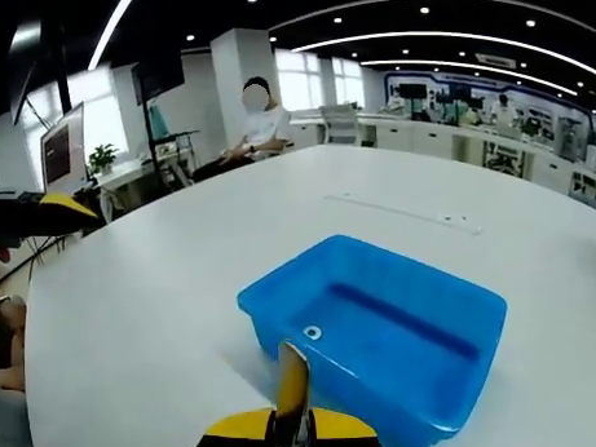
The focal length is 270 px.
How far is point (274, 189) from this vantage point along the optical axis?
0.60 metres

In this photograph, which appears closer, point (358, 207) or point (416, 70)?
point (358, 207)

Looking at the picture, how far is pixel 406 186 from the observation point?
1.835 ft

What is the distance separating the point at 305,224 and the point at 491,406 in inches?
13.45

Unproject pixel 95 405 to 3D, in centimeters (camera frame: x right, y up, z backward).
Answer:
(-17.4, -14.3, -14.3)

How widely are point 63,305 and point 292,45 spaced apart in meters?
5.68

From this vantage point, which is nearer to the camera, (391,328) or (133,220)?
(391,328)

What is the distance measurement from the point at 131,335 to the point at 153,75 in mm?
1910

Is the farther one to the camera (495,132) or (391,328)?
(495,132)

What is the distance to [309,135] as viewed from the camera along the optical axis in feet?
10.15

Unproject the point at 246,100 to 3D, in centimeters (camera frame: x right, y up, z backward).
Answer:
(-41.1, 104.6, -208.7)

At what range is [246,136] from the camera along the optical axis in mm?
2250

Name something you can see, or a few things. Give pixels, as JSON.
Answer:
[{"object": "tweezers", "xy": [288, 393]}]

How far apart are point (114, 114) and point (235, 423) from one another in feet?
15.02

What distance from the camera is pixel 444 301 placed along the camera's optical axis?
0.19 m

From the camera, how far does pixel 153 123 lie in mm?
1612

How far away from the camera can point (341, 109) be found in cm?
274.1

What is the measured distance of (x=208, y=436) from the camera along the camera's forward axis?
62 mm
